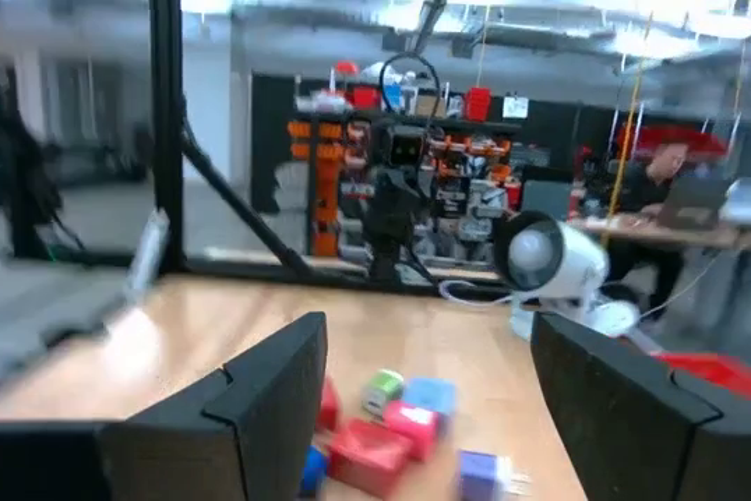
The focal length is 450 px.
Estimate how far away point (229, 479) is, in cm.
5.7
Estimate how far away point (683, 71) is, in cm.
379.5
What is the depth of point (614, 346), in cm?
8.1
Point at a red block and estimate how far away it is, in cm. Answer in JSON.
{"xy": [369, 450], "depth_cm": 33.5}
